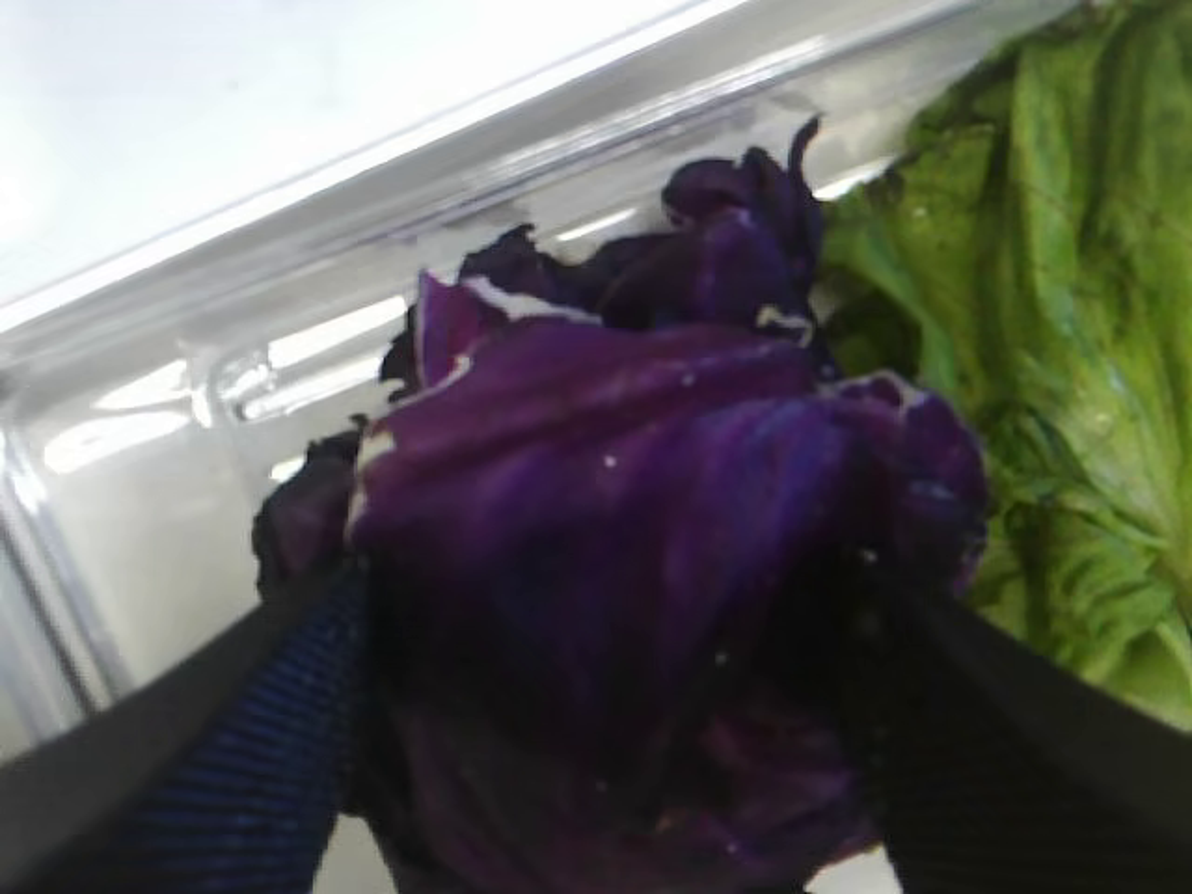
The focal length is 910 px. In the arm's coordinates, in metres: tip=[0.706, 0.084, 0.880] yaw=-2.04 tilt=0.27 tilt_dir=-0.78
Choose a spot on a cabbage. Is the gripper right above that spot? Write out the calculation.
Cabbage: pixel (632, 559)
Where the gripper would land: (606, 615)
Gap right in the picture ≈ 0.001 m
Gap up in the picture ≈ 0.013 m
Picture right, in the arm's axes = (cos(yaw), sin(yaw)) = (cos(-2.04), sin(-2.04)) = (-0.452, -0.892)
Picture up, in the arm's axes = (-sin(yaw), cos(yaw)) = (0.892, -0.452)
Move = gap right · picture right + gap up · picture up = 0.001 · (-0.452, -0.892) + 0.013 · (0.892, -0.452) = (0.011, -0.007) m
New position = tip + move = (0.706, 0.084) + (0.011, -0.007) = (0.717, 0.077) m
Length of the move = √(0.011² + (-0.007)²) = 0.013 m
Lined up (within 0.02 m)? 0.013 < 0.02, so yes
